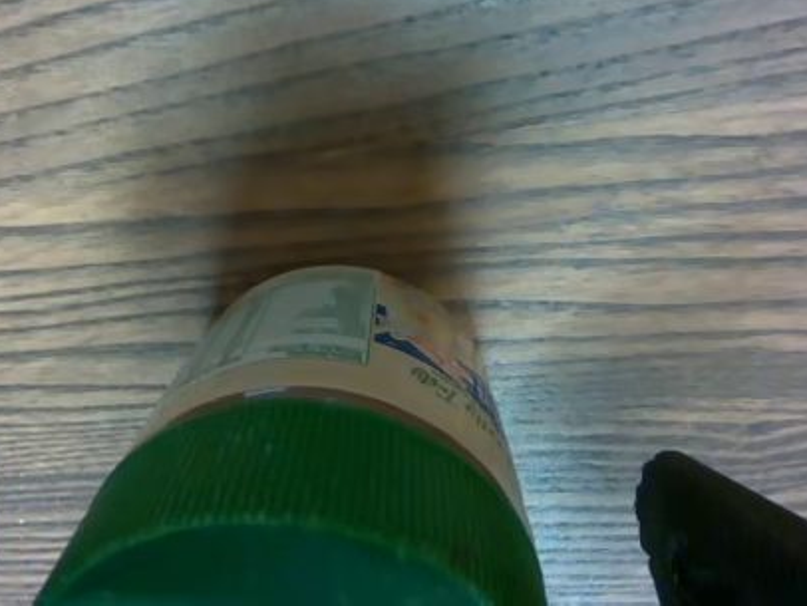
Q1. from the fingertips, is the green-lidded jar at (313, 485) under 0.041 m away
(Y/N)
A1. Y.

